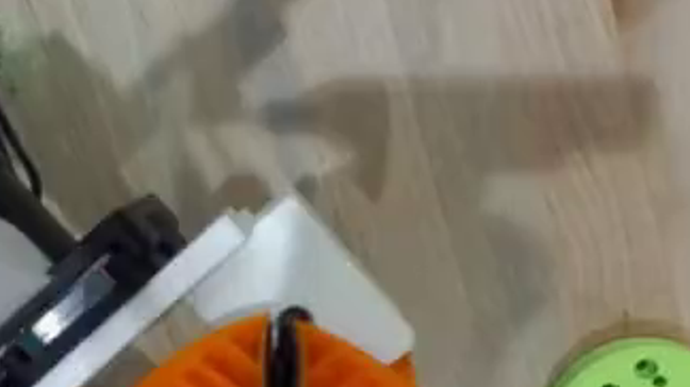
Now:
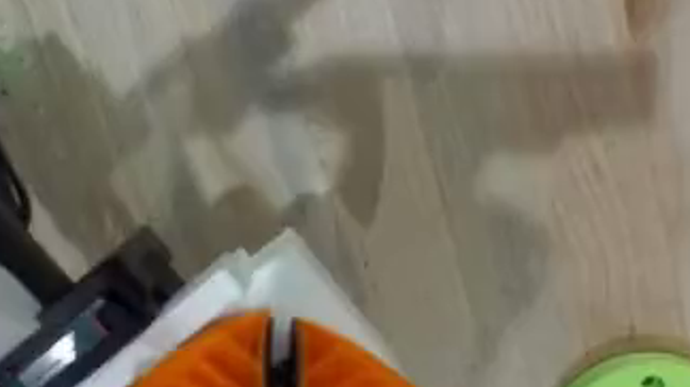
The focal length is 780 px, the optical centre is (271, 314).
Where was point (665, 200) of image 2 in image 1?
[655, 188]
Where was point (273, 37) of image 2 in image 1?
[270, 33]
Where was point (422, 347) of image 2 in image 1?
[420, 335]
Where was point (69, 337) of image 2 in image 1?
[78, 290]
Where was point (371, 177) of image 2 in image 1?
[368, 168]
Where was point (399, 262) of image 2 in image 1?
[396, 251]
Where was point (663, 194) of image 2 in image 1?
[653, 181]
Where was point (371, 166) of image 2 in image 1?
[368, 158]
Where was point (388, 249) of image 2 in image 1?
[386, 239]
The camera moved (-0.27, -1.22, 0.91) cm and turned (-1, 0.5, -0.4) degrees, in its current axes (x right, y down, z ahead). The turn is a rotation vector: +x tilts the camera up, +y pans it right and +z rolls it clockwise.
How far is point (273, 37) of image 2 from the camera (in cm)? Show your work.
Same point in image 1: (270, 33)
Lens distortion: small
With the camera's turn undone = (270, 33) rotated by (1, -0.5, 0.4) degrees = (265, 17)
Shift in y = 17 - 37 = -20 px
Pixels from centre = 17 - 314 = -297 px
Depth = (focal length * move down - pixels from centre * move ahead) / shift = (780 * (-1.22) - (-297) * 0.91) / (-20) = (-951.6 - (-270.27)) / (-20) = -681.33 / (-20) = 34.1 cm
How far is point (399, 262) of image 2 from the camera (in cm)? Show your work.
Same point in image 1: (396, 251)
Lens distortion: small
With the camera's turn undone = (396, 251) rotated by (1, -0.5, 0.4) degrees = (390, 238)
Shift in y = 238 - 262 = -24 px
Pixels from centre = 238 - 314 = -76 px
Depth = (focal length * move down - pixels from centre * move ahead) / shift = (780 * (-1.22) - (-76) * 0.91) / (-24) = (-951.6 - (-69.16)) / (-24) = -882.44 / (-24) = 36.8 cm
